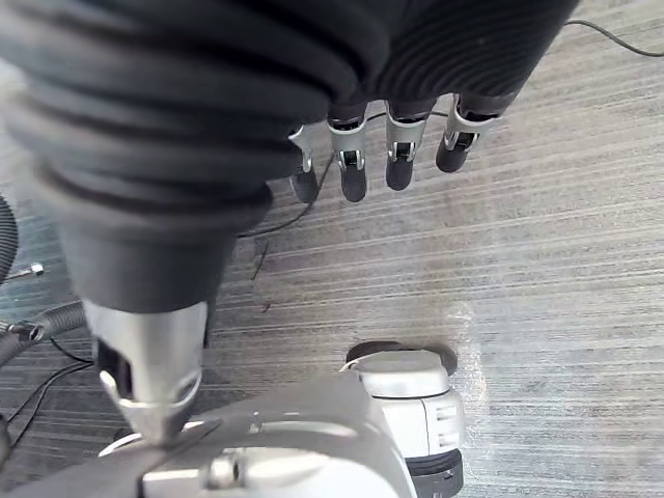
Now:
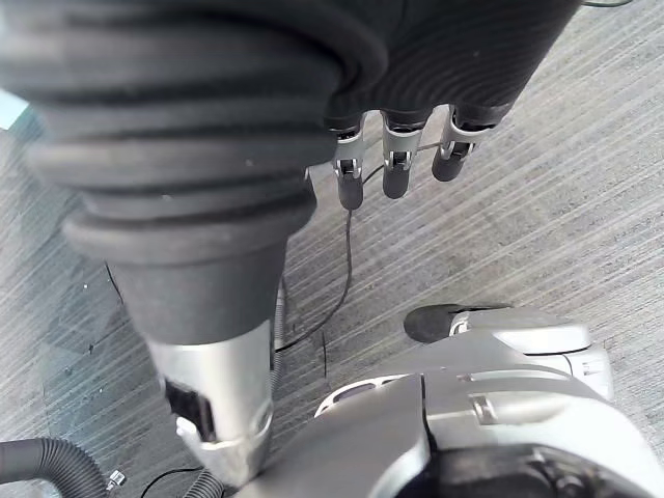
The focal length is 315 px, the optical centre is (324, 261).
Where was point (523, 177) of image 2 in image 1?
[491, 176]
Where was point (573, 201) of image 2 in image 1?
[520, 211]
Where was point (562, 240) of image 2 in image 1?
[495, 240]
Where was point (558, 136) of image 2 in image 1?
[538, 151]
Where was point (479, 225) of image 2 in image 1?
[436, 202]
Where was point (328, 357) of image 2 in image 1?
[263, 265]
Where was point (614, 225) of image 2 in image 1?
[543, 244]
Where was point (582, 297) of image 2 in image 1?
[486, 291]
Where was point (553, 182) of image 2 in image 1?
[513, 189]
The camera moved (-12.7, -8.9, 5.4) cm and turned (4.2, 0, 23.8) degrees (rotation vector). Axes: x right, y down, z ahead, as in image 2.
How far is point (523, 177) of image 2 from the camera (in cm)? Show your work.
In image 1: (491, 176)
Lens distortion: small
Without the rotation = (491, 176) rotated by (-4.2, 0, -23.8) degrees = (444, 141)
Disparity in x = 444 - 523 = -79 px
Pixels from centre = 444 - 324 = 120 px
Depth = (focal length * move right - pixels from centre * move ahead) / disparity = (315 * (-12.7) - 120 * 5.4) / (-79) = (-4000.5 - 648) / (-79) = -4648.5 / (-79) = 58.8 cm
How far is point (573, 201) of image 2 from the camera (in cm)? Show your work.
In image 1: (520, 211)
Lens distortion: small
Without the rotation = (520, 211) rotated by (-4.2, 0, -23.8) degrees = (485, 161)
Disparity in x = 485 - 573 = -88 px
Pixels from centre = 485 - 324 = 161 px
Depth = (focal length * move right - pixels from centre * move ahead) / disparity = (315 * (-12.7) - 161 * 5.4) / (-88) = (-4000.5 - 869.4) / (-88) = -4869.9 / (-88) = 55.3 cm
